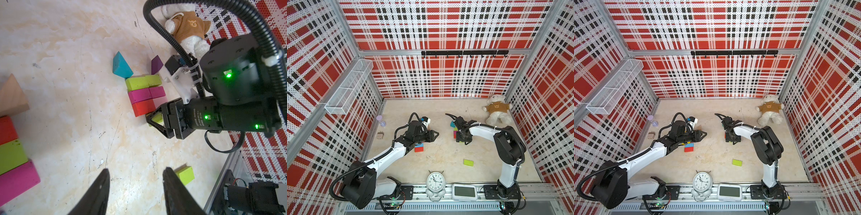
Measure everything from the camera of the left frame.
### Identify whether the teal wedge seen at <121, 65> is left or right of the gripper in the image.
left

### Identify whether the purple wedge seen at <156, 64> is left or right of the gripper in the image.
right

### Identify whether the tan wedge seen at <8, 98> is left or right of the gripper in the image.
left

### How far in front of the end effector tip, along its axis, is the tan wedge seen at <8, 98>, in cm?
7.1 cm

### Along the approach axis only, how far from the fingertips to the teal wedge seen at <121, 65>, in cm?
21.3 cm

